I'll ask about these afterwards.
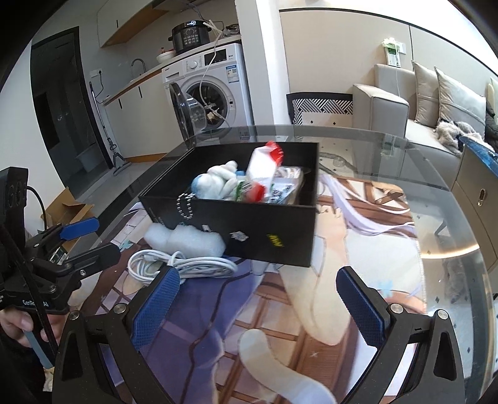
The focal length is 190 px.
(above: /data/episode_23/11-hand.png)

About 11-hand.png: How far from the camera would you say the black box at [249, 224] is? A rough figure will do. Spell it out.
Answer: Six inches.
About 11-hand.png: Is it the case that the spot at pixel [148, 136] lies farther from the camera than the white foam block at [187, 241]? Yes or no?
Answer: Yes.
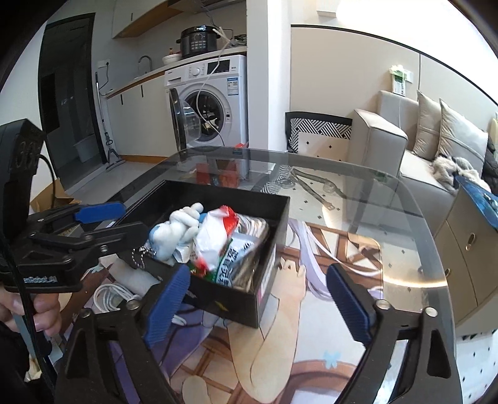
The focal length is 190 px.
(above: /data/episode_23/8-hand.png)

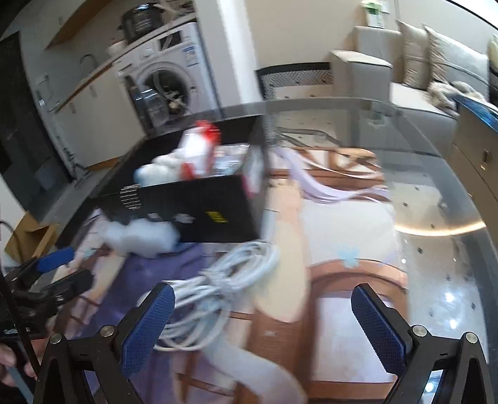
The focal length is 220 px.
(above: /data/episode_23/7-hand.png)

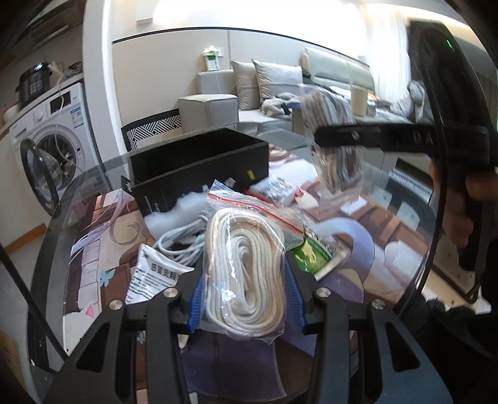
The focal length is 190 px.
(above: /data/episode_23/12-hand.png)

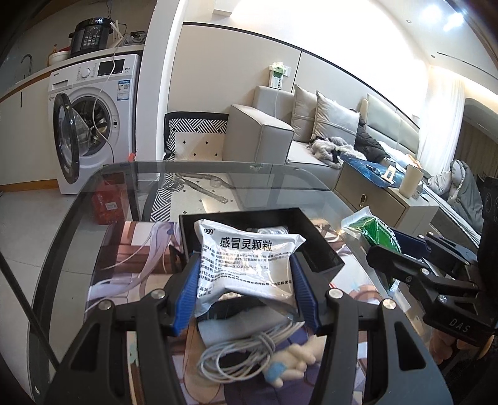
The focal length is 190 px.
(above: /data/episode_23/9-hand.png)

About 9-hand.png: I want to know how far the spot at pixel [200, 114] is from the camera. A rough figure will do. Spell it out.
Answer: Fifty-five inches.
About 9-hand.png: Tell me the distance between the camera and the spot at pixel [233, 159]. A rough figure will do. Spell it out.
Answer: Fifty-two inches.
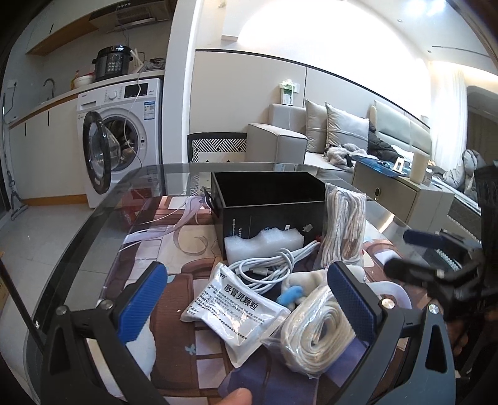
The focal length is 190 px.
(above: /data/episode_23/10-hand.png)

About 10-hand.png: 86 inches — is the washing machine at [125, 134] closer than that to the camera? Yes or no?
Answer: Yes.
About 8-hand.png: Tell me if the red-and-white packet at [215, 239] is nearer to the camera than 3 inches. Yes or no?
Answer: No.
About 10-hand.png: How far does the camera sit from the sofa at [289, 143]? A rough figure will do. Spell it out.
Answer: Thirty-eight inches.
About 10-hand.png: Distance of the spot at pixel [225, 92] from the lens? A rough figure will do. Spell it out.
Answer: Fifty-seven inches.
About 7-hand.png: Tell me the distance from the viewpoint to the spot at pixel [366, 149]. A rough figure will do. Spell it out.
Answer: Eleven inches.
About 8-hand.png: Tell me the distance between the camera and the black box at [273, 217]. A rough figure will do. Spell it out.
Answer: Eight inches.
